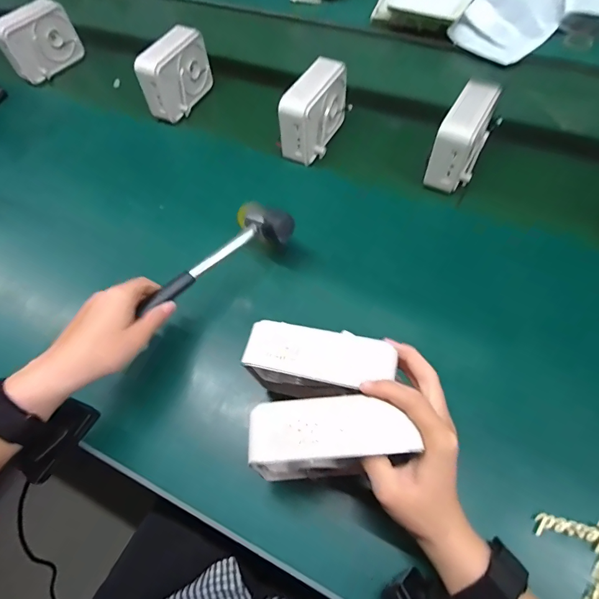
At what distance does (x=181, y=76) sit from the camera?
2.056ft

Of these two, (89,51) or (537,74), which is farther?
(89,51)

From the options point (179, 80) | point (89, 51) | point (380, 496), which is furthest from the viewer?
point (89, 51)

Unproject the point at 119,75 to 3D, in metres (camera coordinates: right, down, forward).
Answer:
(-0.343, -0.428, 0.752)

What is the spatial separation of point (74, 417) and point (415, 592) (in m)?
0.309

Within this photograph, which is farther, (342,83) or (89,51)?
(89,51)

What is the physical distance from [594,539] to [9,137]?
2.989ft

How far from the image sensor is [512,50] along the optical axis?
2.274ft

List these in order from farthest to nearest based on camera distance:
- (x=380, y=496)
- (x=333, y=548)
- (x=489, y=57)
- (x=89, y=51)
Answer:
(x=89, y=51) → (x=489, y=57) → (x=333, y=548) → (x=380, y=496)

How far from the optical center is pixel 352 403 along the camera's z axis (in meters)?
0.288

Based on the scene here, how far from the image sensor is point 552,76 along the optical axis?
2.200ft

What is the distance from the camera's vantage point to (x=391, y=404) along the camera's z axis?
0.283 meters

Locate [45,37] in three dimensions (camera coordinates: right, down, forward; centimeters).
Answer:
(-46.3, -47.7, 71.8)

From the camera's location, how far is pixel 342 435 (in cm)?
27.5

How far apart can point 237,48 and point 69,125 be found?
0.593 meters

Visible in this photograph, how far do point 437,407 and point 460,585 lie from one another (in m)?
0.117

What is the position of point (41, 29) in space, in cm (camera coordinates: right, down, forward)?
(-46.3, -48.4, 70.6)

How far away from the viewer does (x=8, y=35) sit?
67.3cm

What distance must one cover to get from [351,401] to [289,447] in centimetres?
5.6

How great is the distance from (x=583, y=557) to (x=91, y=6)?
1.584 metres

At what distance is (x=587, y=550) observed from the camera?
328mm

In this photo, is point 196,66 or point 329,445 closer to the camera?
point 329,445

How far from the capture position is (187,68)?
634 millimetres
